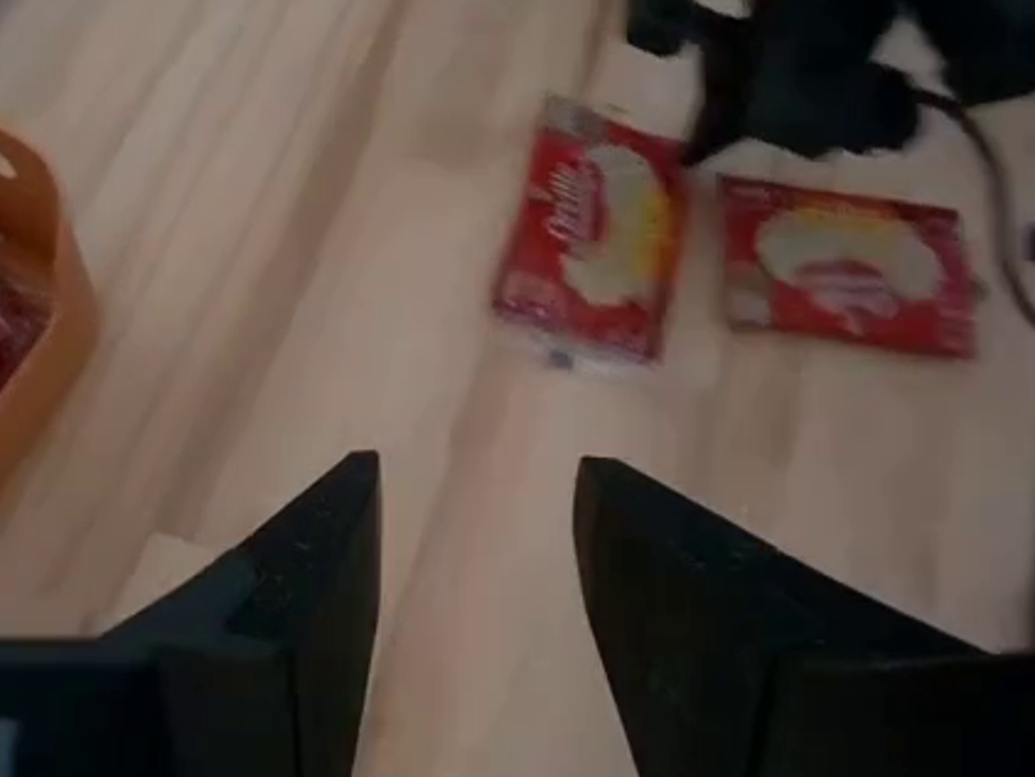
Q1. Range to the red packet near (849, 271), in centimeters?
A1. Roughly 50.5 cm from the viewpoint.

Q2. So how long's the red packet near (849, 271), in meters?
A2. Looks like 0.157 m.

